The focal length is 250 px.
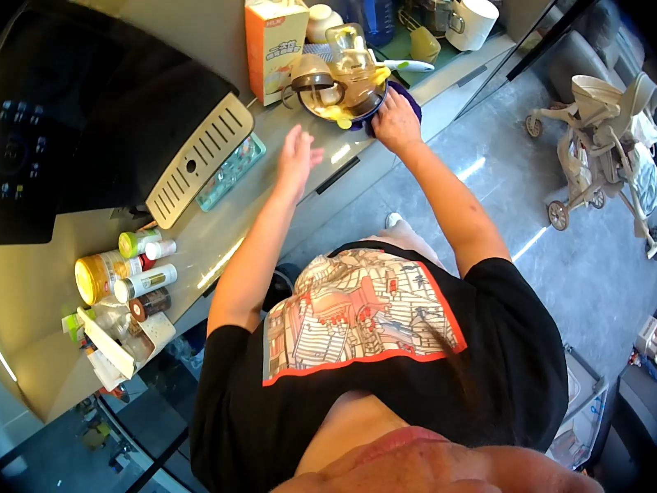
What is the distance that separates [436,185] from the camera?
0.390 m

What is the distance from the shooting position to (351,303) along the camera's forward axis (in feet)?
0.846

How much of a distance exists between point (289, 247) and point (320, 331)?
121.4 cm

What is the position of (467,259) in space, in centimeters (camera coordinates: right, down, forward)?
(21.4, 1.9, 34.7)

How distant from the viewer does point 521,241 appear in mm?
1151

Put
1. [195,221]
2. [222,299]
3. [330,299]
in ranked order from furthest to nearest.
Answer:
1. [195,221]
2. [222,299]
3. [330,299]

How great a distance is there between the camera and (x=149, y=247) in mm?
537

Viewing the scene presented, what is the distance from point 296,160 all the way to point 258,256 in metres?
0.166

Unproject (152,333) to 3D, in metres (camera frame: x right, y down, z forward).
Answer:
(-0.511, 0.251, 0.571)

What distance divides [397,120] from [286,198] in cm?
26.6

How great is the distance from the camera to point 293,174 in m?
0.391

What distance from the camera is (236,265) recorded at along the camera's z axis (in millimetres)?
374

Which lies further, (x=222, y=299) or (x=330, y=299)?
(x=222, y=299)

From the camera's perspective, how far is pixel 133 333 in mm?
593

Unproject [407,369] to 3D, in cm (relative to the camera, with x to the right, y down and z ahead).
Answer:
(6.6, 9.9, 18.1)

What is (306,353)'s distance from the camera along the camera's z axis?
23.5 centimetres

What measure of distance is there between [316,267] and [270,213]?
0.368 feet

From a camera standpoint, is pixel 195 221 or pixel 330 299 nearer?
pixel 330 299

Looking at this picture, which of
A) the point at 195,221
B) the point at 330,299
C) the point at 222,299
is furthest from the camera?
the point at 195,221

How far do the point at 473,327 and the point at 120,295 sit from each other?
674 millimetres

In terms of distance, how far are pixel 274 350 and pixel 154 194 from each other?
1.302ft

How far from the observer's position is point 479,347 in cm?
16.7

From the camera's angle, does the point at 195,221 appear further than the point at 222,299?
Yes
